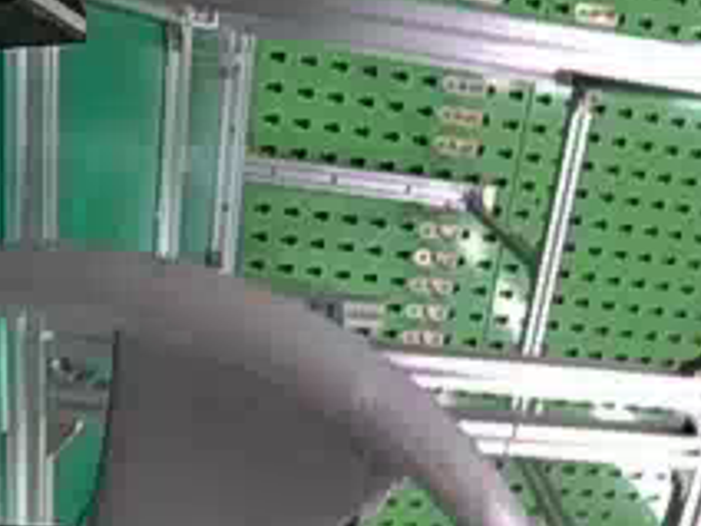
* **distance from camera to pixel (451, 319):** 130 cm
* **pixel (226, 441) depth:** 19 cm
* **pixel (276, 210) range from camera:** 124 cm
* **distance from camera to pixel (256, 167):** 119 cm
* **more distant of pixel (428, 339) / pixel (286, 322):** Pixel (428, 339)
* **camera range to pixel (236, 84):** 115 cm
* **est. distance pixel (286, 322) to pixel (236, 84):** 104 cm
